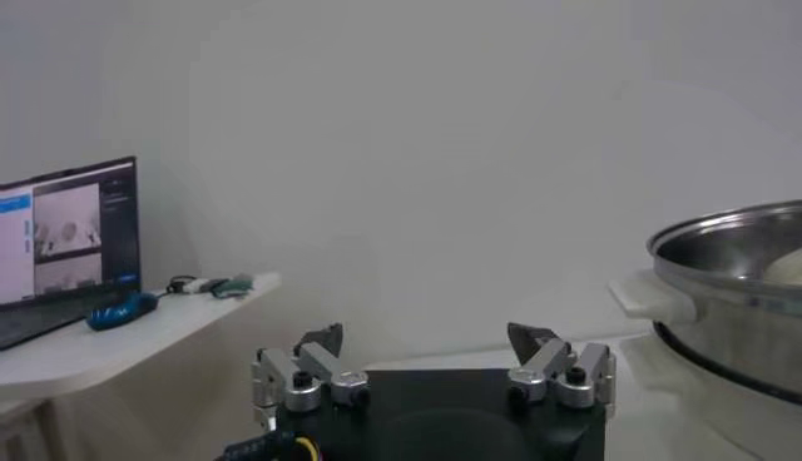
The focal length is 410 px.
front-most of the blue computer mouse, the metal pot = the metal pot
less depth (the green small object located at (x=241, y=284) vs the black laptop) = the green small object
